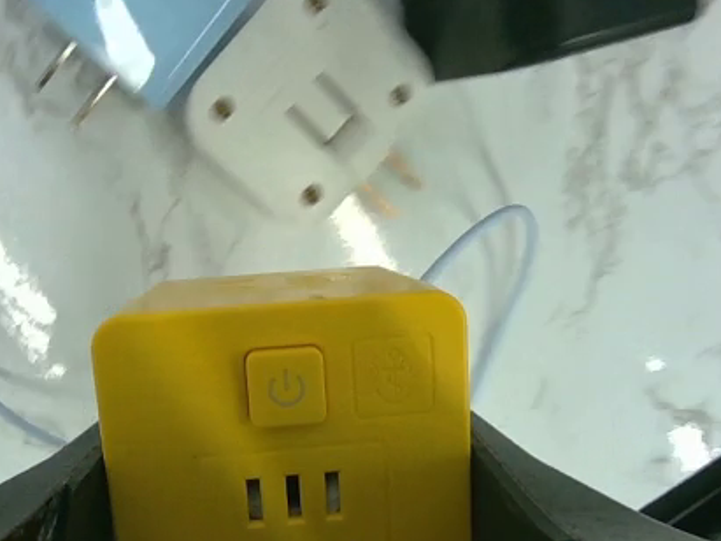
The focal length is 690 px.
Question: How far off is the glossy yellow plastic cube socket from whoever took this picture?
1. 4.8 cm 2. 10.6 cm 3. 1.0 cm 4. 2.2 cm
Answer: 2

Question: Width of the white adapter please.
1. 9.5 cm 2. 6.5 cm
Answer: 2

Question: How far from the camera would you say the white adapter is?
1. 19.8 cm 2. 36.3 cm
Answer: 1

